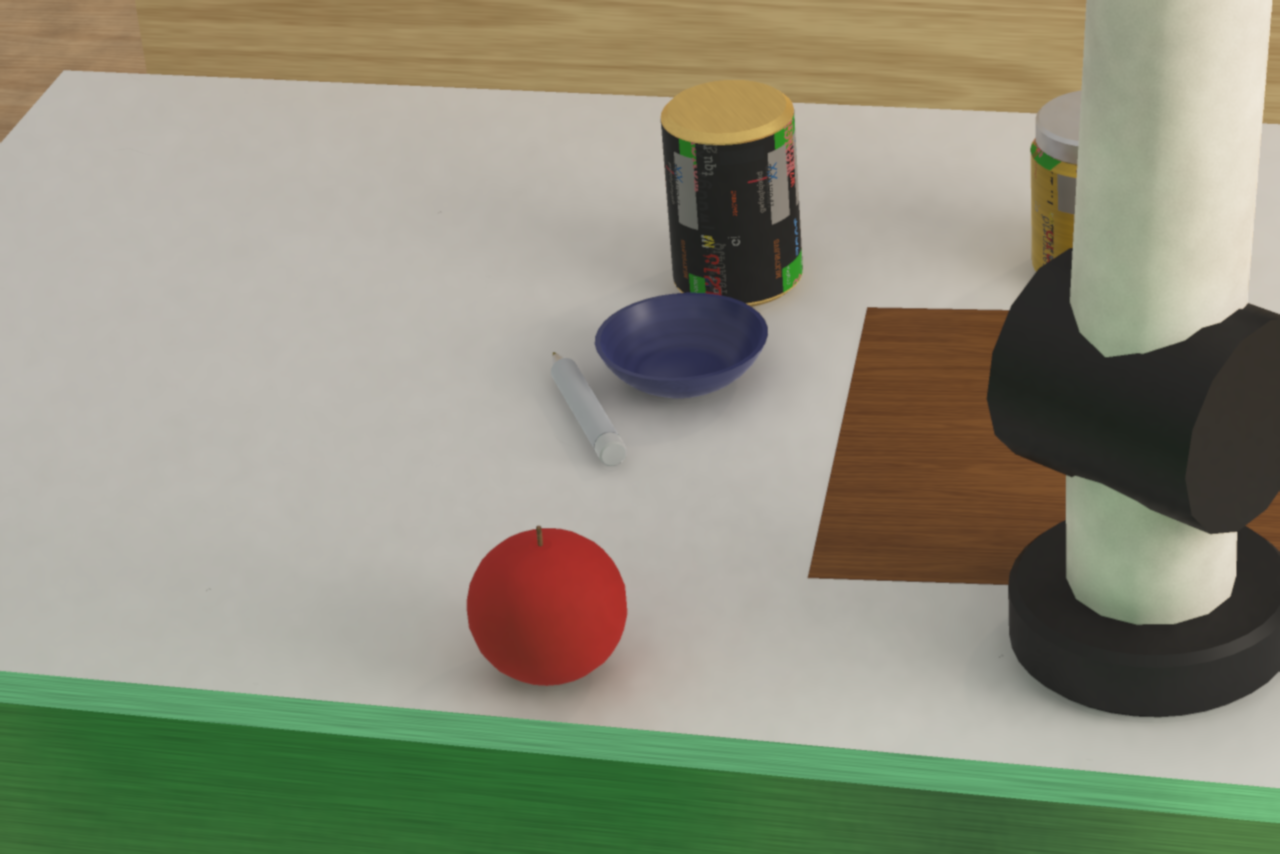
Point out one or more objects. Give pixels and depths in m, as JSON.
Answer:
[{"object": "can", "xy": [732, 191], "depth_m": 1.840}]

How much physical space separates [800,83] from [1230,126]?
86.0 cm

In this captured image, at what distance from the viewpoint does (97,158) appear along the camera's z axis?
2.10 m

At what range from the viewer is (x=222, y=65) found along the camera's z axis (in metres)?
2.37

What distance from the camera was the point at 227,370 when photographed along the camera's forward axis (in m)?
1.87

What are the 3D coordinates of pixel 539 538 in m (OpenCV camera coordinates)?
(-0.047, 0.052, 1.563)

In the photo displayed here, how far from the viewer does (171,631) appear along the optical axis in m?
1.65

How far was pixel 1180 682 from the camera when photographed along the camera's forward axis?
1.52m

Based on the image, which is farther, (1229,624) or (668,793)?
(1229,624)

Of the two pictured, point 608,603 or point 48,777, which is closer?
point 48,777

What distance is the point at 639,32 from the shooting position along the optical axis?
227.0 centimetres

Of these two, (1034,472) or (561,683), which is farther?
(1034,472)

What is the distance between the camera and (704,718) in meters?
1.56

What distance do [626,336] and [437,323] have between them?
0.12 metres

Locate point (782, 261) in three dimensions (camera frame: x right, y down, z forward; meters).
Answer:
(0.080, -0.092, 1.874)

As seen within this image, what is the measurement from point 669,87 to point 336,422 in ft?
1.84

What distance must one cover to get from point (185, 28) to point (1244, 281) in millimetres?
1085

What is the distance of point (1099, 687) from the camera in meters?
1.53
